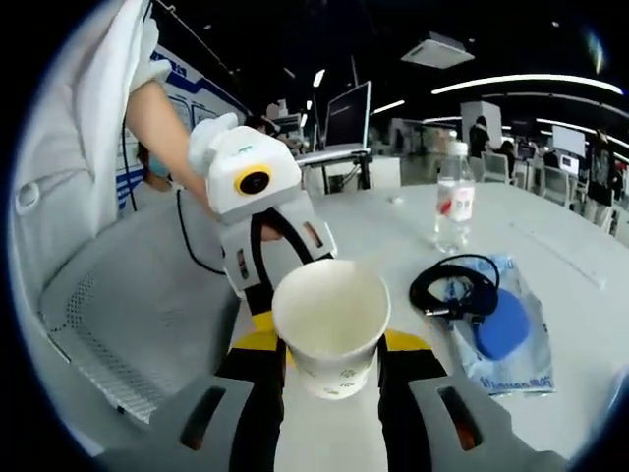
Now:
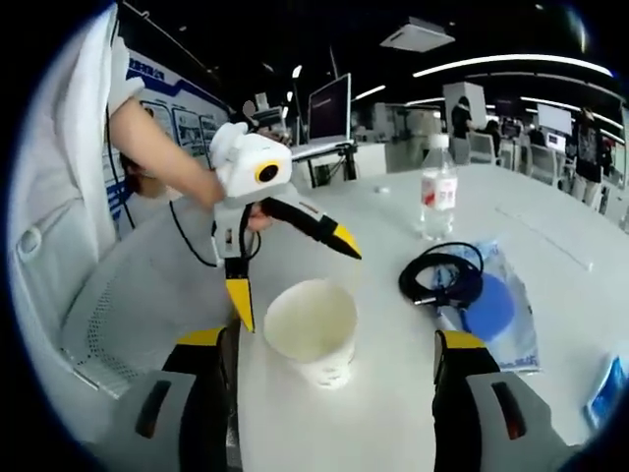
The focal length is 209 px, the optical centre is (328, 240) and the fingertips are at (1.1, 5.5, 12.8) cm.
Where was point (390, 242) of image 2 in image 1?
[402, 252]
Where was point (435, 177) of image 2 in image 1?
[452, 186]
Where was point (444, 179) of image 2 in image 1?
[461, 188]
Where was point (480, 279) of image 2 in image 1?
[495, 293]
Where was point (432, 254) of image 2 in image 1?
[445, 265]
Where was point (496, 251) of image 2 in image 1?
[511, 265]
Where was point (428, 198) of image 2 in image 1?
[445, 206]
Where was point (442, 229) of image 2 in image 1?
[456, 241]
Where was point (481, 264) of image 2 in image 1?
[496, 277]
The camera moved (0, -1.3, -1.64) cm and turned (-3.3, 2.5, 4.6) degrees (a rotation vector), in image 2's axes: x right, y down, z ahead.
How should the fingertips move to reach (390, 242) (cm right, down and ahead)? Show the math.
In image 1: (402, 252)
Lens distortion: small
Without the rotation = (402, 252) rotated by (3.3, -2.5, -4.6) degrees = (392, 234)
Shift in y = 234 - 242 = -8 px, too small to triangulate
Depth ~ 34.8 cm
Right of the camera ~ 10.8 cm
Down from the camera ~ 0.4 cm
Offset = (right, down, depth) - fingertips = (10.8, 0.4, 34.8) - (1.1, 5.5, 12.8) = (9.7, -5.1, 22.0) cm
Between the fingers? no
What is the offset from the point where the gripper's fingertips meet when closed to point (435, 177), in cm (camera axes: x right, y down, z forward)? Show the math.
In image 1: (452, 186)
Lens distortion: too large to triangulate
Depth ~ 27.1 cm
Right of the camera ~ 16.1 cm
Down from the camera ~ -9.4 cm
Offset = (right, down, depth) - fingertips = (16.1, -9.4, 27.1) - (1.1, 5.5, 12.8) = (15.0, -14.9, 14.3) cm
Between the fingers? no
